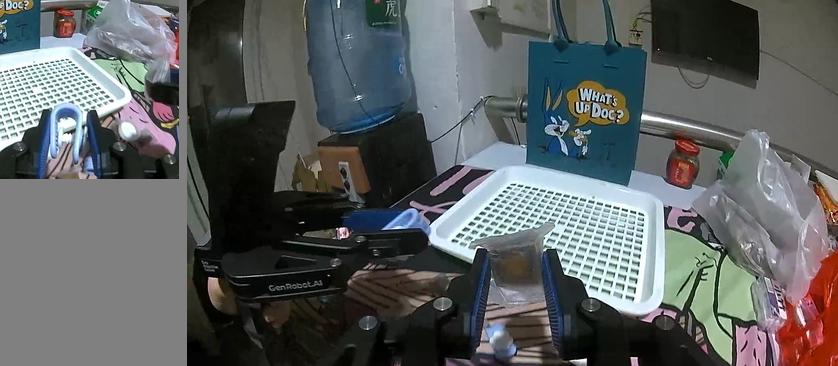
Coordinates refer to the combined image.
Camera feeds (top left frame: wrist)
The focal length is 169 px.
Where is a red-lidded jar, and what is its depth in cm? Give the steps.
Position in the image: (64, 23)
Opposite edges: (64, 9), (64, 38)
Size in the image = 38 - 9 = 29 px
Actual size ≈ 11.4 cm
Distance from the camera = focal length · actual size / size in the image = 169 · 11.4 / 29 = 66.4 cm
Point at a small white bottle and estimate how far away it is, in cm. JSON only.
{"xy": [128, 131], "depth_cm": 26.3}
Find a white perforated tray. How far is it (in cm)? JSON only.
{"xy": [44, 55], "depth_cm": 46.0}
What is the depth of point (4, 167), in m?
0.063
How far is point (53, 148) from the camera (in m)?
0.111
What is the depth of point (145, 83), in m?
0.145
